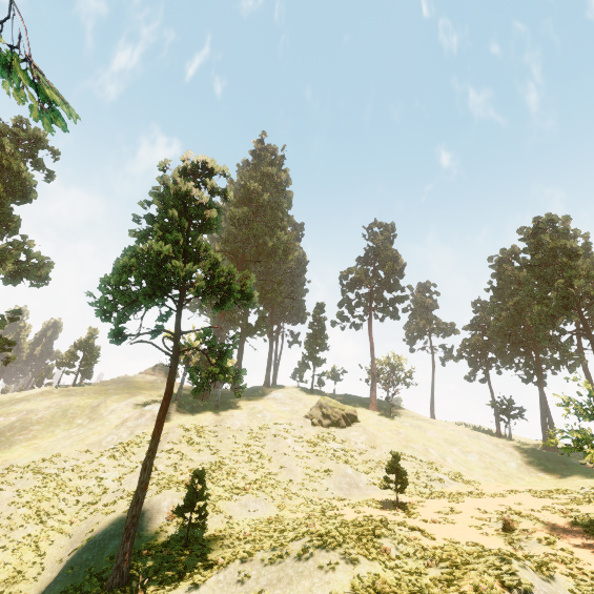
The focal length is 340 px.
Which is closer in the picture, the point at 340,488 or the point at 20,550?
the point at 20,550

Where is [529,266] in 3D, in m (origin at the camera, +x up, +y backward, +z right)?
(4.05, -44.44, 29.98)

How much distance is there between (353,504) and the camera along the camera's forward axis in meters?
25.1

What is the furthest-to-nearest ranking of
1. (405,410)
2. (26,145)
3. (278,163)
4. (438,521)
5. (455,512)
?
(278,163), (405,410), (26,145), (455,512), (438,521)

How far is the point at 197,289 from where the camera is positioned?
16038 mm

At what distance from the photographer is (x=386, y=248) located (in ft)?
208

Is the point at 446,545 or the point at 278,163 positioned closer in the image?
the point at 446,545

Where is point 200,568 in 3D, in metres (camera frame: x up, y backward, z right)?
(-12.49, -15.76, -4.50)

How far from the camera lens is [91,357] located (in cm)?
6099

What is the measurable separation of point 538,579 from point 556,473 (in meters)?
31.1

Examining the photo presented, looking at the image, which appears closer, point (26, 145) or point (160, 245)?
point (160, 245)

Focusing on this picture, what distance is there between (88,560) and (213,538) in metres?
6.56

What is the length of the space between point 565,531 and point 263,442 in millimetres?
23260

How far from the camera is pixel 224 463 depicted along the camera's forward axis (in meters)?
28.9

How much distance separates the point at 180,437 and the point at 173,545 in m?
15.6

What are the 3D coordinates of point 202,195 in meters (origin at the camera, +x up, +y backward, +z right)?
(6.04, -19.48, -5.61)

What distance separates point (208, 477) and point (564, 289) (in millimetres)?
44867

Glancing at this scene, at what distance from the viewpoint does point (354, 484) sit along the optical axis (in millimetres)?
28317

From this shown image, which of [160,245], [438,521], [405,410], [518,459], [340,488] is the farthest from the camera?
[405,410]

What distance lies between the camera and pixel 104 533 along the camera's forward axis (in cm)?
1941

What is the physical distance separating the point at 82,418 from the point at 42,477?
14.4 meters

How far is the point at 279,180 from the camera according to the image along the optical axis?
191 feet

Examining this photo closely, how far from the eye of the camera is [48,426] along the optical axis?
124 feet
